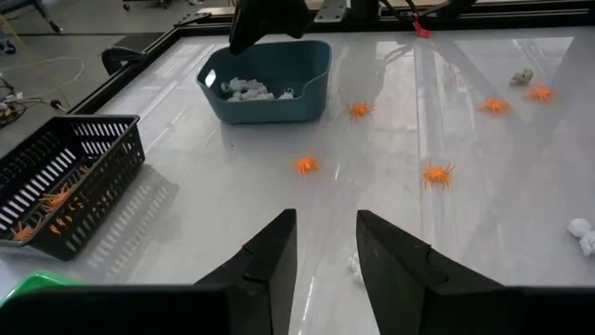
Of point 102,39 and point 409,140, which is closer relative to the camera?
point 409,140

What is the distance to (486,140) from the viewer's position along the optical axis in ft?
0.999

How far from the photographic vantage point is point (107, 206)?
0.286m

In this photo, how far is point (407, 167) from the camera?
0.952 ft

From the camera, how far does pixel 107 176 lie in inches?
11.01

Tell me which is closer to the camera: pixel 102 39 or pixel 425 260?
pixel 425 260

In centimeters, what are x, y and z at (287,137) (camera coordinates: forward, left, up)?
(34.4, 1.4, 3.8)

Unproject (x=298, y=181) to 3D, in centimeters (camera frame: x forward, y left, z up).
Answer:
(29.4, 0.1, -1.1)

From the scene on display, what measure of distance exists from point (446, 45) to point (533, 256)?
1.159ft

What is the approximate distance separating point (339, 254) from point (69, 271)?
0.227 metres

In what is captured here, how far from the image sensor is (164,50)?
1.845 feet

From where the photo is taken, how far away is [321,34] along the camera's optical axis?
1.751 feet

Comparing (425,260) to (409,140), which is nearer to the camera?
(425,260)

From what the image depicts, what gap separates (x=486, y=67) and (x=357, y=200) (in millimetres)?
288

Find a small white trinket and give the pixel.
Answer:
(353,265)

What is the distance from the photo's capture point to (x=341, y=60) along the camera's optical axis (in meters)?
0.461

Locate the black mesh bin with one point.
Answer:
(64, 186)

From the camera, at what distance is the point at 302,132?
346 mm

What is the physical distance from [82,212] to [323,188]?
0.697 ft
